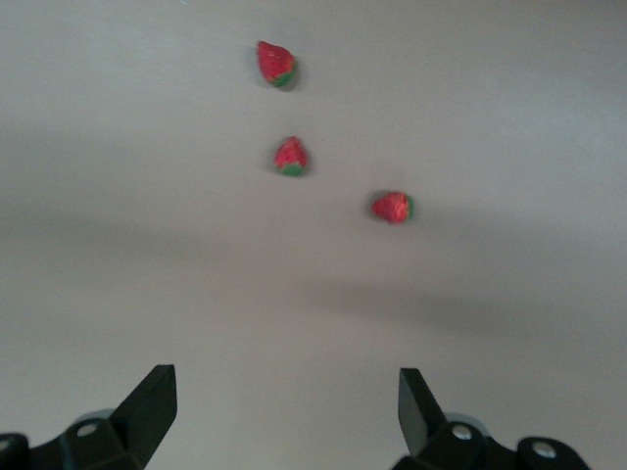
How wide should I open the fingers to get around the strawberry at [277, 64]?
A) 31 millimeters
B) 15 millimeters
A) 31 millimeters
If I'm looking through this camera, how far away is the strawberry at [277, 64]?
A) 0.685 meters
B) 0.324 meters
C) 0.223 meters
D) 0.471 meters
B) 0.324 meters
